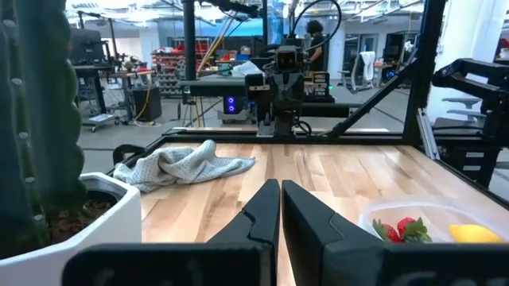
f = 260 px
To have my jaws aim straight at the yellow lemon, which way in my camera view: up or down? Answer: Down in the wrist-cam view.
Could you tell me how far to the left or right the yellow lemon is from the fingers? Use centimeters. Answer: Looks like 24.7cm right.
